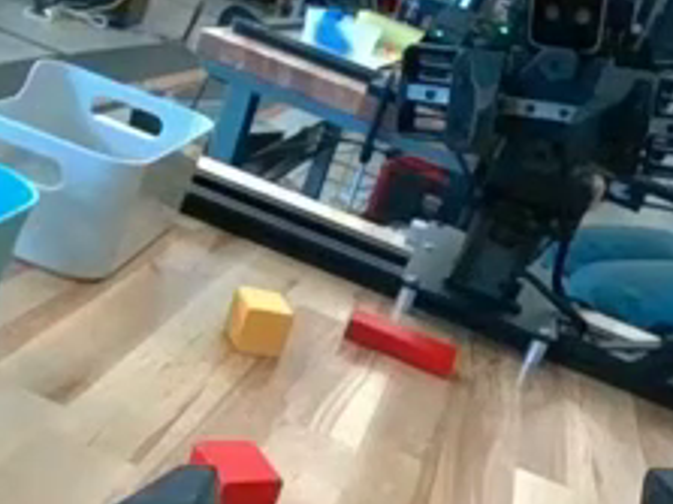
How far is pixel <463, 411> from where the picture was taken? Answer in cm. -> 59.6
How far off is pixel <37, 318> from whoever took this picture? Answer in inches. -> 20.8
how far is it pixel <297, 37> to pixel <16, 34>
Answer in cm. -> 286.7
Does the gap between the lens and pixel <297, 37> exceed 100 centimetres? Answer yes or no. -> Yes
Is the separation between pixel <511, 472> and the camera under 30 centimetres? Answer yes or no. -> No
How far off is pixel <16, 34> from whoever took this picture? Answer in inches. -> 177.1
